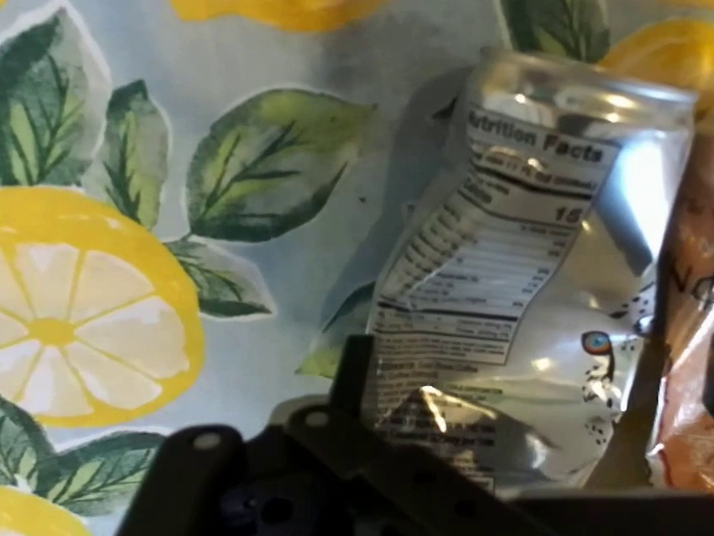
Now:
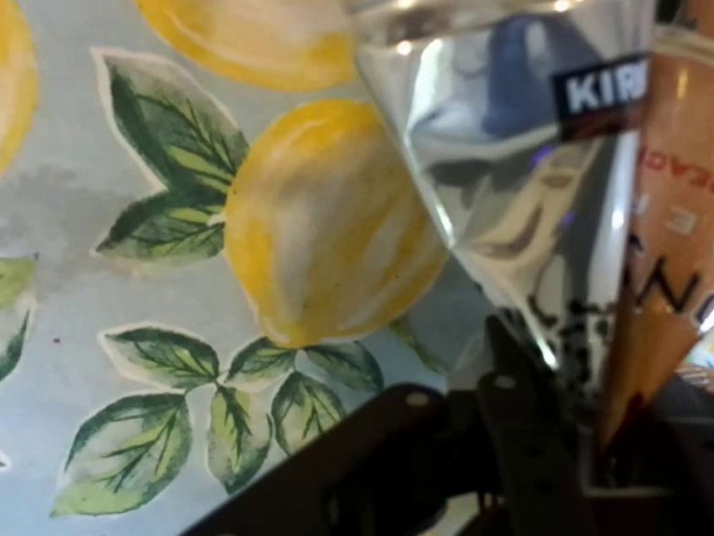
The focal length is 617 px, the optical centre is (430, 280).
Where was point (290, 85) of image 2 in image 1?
out of view
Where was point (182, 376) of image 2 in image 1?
hidden
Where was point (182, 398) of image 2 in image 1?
hidden
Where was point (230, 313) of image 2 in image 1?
hidden
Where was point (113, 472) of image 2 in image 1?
hidden
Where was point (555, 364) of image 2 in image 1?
moved
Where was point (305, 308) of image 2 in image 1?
hidden
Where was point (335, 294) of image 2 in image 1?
hidden
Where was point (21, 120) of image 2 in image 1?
out of view
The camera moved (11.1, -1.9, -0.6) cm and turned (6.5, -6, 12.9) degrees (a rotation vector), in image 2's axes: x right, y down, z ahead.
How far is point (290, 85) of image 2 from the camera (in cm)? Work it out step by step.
In image 1: out of view, so can't triangulate
Depth by eye ≈ 18.5 cm
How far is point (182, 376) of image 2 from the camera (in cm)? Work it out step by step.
In image 1: hidden, so can't triangulate
Depth by eye ≈ 19.9 cm
